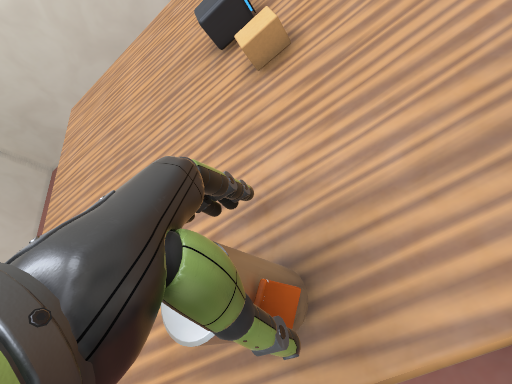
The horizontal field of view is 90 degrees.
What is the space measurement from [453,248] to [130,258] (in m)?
0.227

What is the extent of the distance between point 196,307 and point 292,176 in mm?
228

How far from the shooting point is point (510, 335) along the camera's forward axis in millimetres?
166

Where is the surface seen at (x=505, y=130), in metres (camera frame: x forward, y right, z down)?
(0.209, 0.203, -0.050)

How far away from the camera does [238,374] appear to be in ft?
0.823

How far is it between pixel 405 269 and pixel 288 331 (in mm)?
122

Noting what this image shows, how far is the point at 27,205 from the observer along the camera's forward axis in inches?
119.39

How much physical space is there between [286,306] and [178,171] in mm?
135

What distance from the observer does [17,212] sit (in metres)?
2.904

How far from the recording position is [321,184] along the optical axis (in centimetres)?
28.2

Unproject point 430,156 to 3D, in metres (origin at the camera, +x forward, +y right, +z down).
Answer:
(0.232, 0.158, -0.032)

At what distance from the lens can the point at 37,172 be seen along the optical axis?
11.023 feet

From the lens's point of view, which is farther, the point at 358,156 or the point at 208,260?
the point at 358,156

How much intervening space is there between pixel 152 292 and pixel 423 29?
14.54 inches

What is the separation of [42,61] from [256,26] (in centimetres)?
323.2

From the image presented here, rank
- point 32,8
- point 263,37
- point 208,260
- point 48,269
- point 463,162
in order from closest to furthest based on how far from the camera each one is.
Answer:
point 48,269 → point 208,260 → point 463,162 → point 263,37 → point 32,8

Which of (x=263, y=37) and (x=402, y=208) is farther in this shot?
(x=263, y=37)

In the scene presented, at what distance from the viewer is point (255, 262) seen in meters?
0.192

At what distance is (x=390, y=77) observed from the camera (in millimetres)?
286

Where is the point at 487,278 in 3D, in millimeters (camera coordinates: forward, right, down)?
(181, 163, 61)

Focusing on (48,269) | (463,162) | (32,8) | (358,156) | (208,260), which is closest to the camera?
(48,269)

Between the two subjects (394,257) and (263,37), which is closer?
(394,257)

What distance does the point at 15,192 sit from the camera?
9.856 feet
